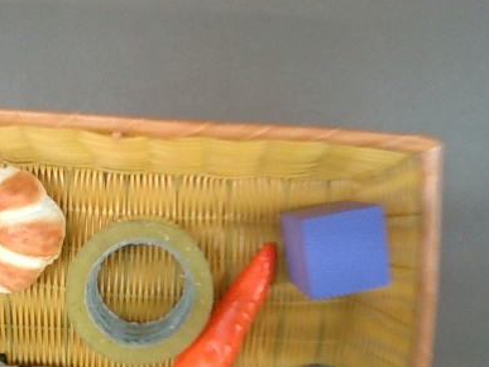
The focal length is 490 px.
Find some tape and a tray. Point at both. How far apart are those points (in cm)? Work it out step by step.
Tape: pixel (81, 296), depth ≈ 36.9 cm
Tray: pixel (153, 127), depth ≈ 34.4 cm
Difference in the image plane ≈ 13.4 cm
Depth difference = 36.9 - 34.4 = 2.5 cm
Distance = sqrt(difference in the image plane^2 + depth difference^2) = sqrt(13.4^2 + 2.5^2) = 13.6 cm
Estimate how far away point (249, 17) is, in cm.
39.6
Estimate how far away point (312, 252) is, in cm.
35.4
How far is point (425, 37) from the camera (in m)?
0.403
